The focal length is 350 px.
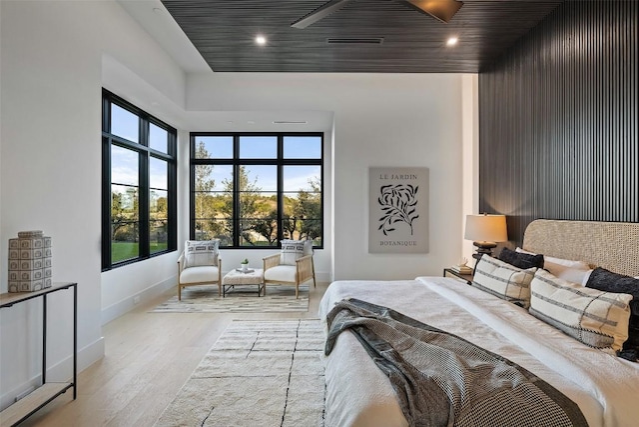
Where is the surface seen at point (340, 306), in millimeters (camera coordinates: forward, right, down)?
(2523, 155, 670)

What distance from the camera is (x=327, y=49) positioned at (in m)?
3.91

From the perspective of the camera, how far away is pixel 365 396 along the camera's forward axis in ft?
4.80

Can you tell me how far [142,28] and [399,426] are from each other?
480 cm

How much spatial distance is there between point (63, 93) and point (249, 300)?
3.45 meters

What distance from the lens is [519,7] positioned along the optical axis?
316 centimetres

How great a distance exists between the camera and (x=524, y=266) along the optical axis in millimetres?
2916

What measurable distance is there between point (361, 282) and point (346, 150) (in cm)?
264

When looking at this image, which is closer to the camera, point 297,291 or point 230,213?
point 297,291

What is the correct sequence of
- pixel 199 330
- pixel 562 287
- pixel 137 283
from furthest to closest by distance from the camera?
pixel 137 283, pixel 199 330, pixel 562 287

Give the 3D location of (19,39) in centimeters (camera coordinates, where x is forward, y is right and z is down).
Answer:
(239, -205, -119)

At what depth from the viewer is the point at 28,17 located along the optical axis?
2.46m

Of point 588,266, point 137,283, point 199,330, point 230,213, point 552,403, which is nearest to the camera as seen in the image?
point 552,403

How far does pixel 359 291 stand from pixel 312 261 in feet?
9.59

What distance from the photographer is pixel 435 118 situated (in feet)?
18.1

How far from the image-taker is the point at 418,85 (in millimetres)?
5512

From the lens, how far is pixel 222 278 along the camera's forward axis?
572 centimetres

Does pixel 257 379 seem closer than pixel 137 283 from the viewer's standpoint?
Yes

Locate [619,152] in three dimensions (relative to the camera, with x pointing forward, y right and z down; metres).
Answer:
(2.55, 2.18, -0.44)

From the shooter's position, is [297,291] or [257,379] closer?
[257,379]

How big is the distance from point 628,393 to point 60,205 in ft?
12.1

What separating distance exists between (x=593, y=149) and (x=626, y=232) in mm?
740

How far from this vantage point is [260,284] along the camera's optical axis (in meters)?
5.52
